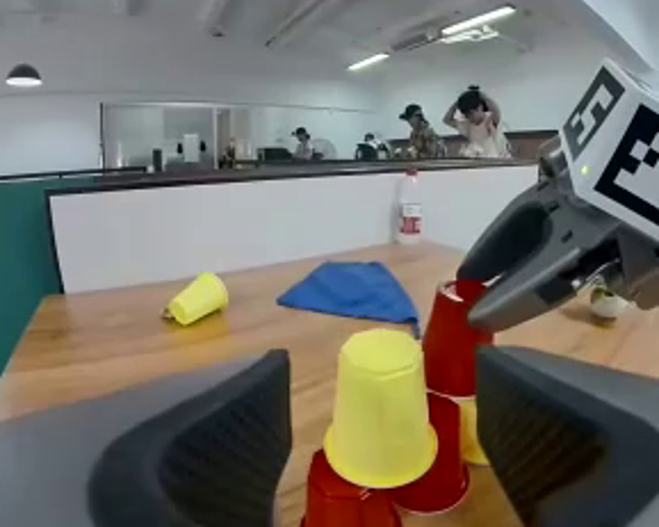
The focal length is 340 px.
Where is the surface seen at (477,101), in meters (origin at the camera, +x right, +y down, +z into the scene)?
(1.168, -1.259, 2.333)

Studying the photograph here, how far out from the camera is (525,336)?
18.46 inches

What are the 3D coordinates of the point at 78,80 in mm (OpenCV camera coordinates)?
(-3723, -2401, 3994)

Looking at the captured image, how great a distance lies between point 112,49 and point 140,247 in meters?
5.32

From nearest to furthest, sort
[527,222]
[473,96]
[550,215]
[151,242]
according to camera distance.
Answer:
[550,215] → [527,222] → [151,242] → [473,96]

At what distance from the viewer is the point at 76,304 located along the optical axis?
1.991 feet

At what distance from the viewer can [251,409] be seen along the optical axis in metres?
0.08

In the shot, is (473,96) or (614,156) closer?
(614,156)

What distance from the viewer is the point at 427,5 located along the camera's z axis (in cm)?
374.1

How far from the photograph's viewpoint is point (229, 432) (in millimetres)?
74

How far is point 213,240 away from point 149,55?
17.233 ft

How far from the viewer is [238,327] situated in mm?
556

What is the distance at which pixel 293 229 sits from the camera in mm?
864

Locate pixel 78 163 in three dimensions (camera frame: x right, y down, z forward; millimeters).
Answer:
(-3818, -1321, 4516)

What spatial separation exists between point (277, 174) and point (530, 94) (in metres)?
4.83

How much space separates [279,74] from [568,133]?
5.80m

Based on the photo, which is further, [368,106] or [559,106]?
[368,106]

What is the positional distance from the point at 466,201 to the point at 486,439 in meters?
1.18

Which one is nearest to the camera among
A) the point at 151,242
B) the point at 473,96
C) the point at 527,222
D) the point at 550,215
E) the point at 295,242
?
the point at 550,215

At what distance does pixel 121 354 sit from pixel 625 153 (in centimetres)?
58.5

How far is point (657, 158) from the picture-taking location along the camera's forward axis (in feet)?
0.39

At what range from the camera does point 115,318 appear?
56.7cm

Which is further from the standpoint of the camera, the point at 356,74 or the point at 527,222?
the point at 356,74
